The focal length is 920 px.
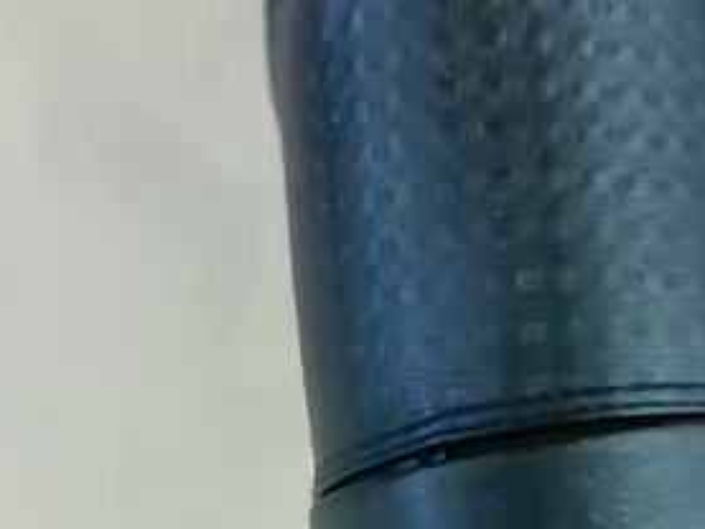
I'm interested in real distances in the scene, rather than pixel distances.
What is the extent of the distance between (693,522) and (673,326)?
0.021m

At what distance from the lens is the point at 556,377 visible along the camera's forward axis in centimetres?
9.6

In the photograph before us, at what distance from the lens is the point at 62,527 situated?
0.319 m

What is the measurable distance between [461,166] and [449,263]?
0.43 inches

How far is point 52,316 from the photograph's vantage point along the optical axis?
29.7 cm

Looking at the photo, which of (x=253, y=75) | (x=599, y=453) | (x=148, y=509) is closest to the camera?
(x=599, y=453)

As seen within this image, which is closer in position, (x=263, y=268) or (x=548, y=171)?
(x=548, y=171)

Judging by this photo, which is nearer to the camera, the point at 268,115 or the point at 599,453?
the point at 599,453

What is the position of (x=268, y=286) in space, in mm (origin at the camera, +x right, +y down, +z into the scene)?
(-26, 6, 286)

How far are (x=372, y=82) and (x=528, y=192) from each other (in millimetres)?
23

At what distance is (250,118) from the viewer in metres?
0.273

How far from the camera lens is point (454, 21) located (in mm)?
104

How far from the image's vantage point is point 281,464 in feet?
0.988

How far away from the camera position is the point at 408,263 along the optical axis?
105 millimetres

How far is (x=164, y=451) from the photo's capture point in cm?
30.5

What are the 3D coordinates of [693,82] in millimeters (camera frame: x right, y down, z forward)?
(40, -23, 104)

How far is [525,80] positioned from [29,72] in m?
0.216

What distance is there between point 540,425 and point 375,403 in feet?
0.066

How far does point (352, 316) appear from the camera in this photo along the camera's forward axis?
10.9cm

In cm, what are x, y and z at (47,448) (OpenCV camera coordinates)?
(-10.8, 6.3, 31.0)

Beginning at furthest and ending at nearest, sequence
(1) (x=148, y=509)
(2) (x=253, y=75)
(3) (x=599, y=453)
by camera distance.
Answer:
1. (1) (x=148, y=509)
2. (2) (x=253, y=75)
3. (3) (x=599, y=453)

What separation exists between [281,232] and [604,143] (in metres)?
0.187

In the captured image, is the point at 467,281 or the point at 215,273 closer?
the point at 467,281
